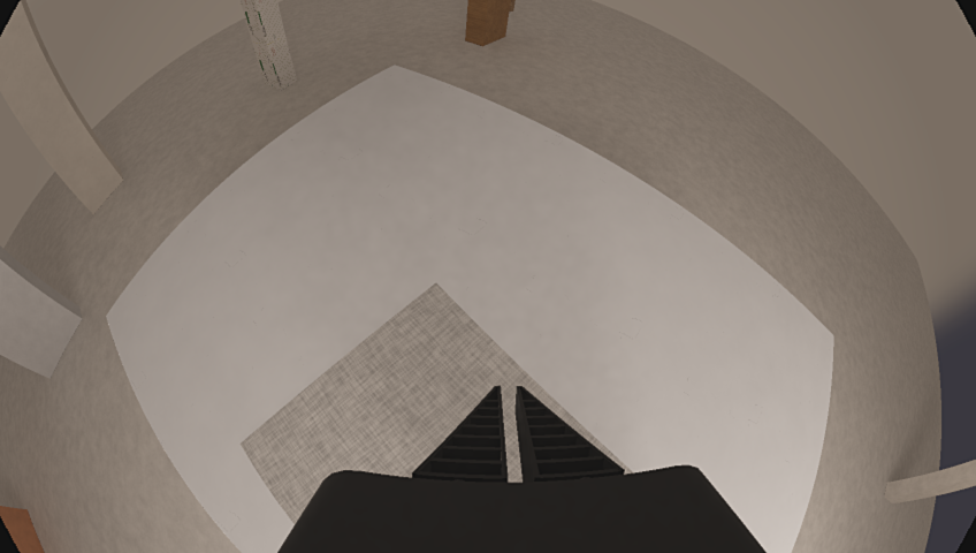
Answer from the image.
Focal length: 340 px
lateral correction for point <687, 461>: Right.
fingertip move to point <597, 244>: 0.139 m right, then 0.065 m up, then 0.301 m forward.
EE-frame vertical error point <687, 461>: 0.181 m down.
